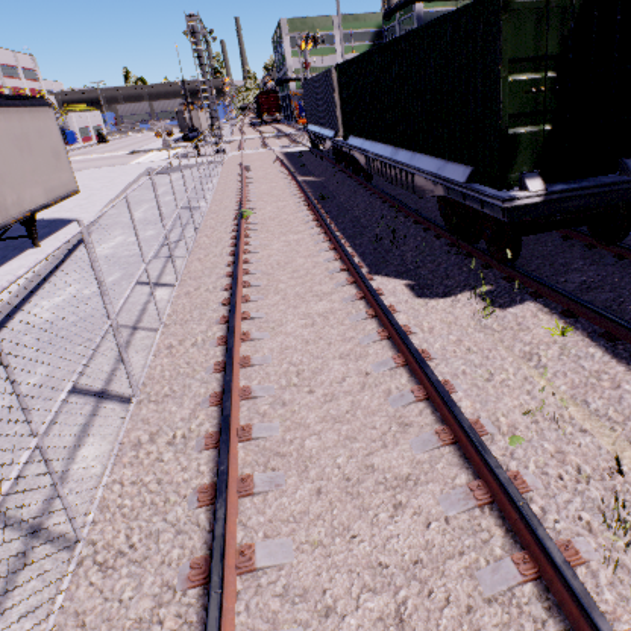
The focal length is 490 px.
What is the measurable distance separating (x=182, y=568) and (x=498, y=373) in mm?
3553

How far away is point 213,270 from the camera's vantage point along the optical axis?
395 inches

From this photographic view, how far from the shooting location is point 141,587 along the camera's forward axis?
3.62 m

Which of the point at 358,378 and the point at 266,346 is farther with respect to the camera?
the point at 266,346

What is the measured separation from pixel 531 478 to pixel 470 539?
0.76 metres

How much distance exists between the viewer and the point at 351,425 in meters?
4.80

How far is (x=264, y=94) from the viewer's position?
75864mm

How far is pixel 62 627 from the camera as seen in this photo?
3.56 metres

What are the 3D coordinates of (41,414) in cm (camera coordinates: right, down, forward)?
(-316, 114, 625)

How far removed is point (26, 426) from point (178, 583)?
11.6ft

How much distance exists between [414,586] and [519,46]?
6499 millimetres

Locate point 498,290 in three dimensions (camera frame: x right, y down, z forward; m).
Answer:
(2.83, -0.40, 7.14)

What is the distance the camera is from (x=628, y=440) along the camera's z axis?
410cm

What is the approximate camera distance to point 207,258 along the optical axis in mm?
11034

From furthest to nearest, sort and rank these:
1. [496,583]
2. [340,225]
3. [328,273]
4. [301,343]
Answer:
1. [340,225]
2. [328,273]
3. [301,343]
4. [496,583]

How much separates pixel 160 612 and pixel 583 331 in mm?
5094

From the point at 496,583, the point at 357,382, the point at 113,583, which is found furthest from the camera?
the point at 357,382

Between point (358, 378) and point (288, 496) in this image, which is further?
point (358, 378)

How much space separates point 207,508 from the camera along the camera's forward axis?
13.5 ft

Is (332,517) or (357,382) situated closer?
(332,517)

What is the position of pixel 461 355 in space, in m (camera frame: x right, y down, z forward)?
(1.77, 0.47, 5.67)

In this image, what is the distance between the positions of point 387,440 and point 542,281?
3779mm

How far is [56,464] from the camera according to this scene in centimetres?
530
